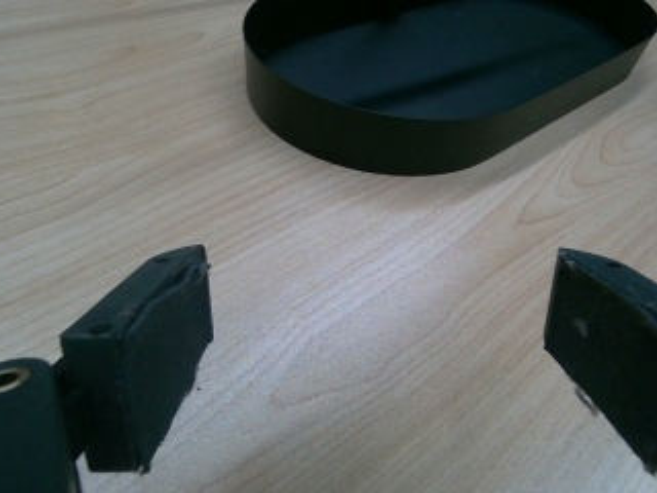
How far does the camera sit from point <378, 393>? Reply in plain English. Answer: Point <378, 393> appears at a camera distance of 13.6 cm.
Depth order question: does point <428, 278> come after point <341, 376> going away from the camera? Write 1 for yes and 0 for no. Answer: 1
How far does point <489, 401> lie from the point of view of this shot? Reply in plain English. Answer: The depth at point <489, 401> is 13.7 cm.
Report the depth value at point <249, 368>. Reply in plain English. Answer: Point <249, 368> sits 13.8 cm from the camera.
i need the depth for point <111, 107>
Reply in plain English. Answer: Point <111, 107> sits 22.0 cm from the camera.
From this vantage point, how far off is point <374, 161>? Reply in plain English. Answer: The distance from the camera to point <374, 161> is 19.9 cm.
